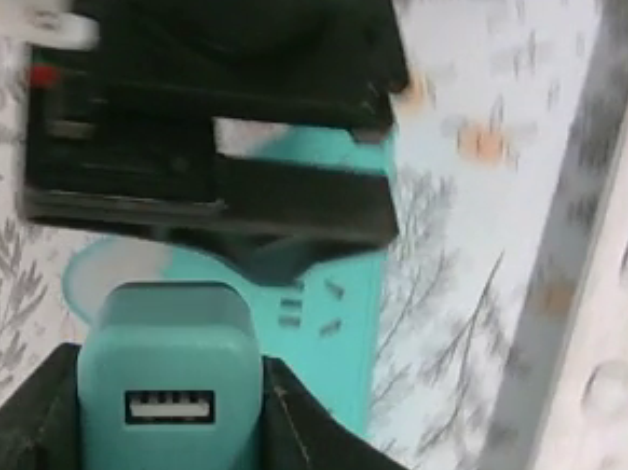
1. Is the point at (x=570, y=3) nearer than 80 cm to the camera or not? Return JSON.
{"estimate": true}
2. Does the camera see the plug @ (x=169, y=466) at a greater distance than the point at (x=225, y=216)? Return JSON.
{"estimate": false}
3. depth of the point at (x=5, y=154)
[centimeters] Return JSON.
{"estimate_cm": 38.6}
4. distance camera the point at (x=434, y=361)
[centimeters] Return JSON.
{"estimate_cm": 32.1}
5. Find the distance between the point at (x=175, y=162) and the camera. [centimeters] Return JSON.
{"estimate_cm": 20.7}
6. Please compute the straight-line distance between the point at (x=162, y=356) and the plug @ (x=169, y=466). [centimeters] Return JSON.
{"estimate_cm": 1.5}
